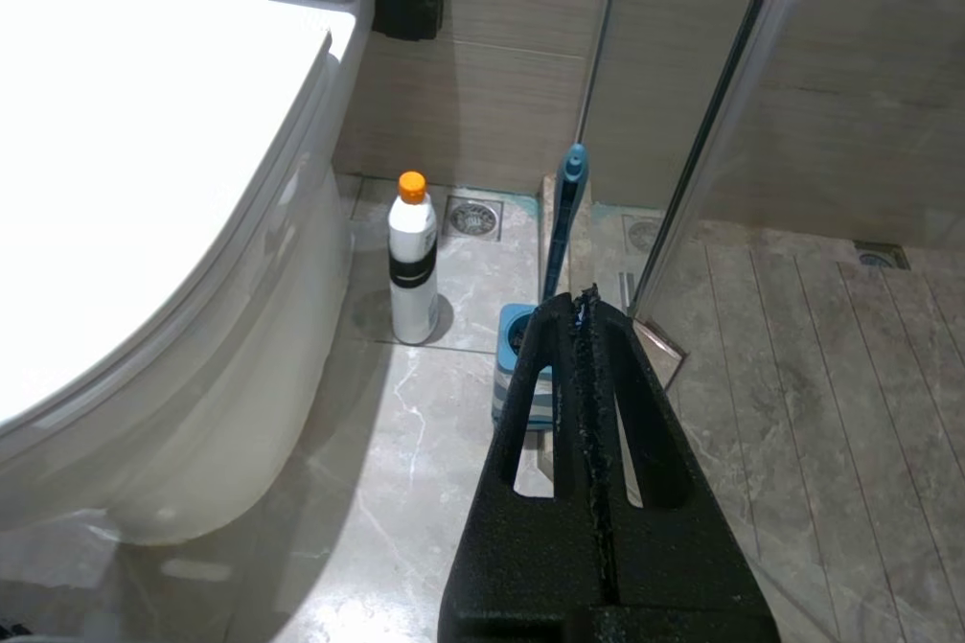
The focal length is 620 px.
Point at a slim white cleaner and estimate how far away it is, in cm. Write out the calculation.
Pixel: (414, 264)
Opposite edges: (389, 257), (436, 257)
Size in the image = 436 − 389 = 47 px
Physical size ≈ 6.2 cm
Distance = focal length × physical size / size in the image = 620 × 6.2 / 47 = 81.8 cm
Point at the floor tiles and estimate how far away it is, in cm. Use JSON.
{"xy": [400, 450], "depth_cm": 81.4}
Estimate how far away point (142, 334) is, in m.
0.39
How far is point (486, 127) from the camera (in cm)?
101.2
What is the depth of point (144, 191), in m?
0.43
